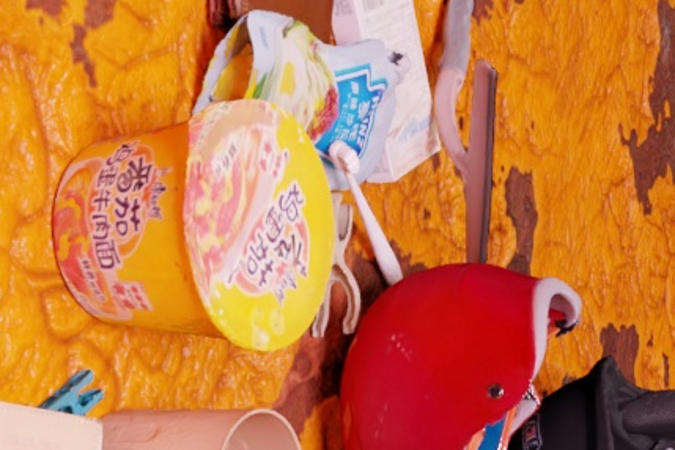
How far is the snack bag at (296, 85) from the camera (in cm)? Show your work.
Endpoints: (208, 64), (391, 125)
Physical size ≈ 12.9 cm
Apparent size = √((391 - 208)² + (125 - 64)²) = 193 px
Focal length ≈ 1440 px
Distance from the camera = focal length × physical size / apparent size = 1440 × 12.9 / 193 = 96.2 cm
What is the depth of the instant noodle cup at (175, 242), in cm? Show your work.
Endpoints: (51, 226), (334, 226)
Physical size ≈ 16.0 cm
Apparent size = 334 - 51 = 283 px
Distance from the camera = focal length × physical size / apparent size = 1440 × 16.0 / 283 = 81.4 cm
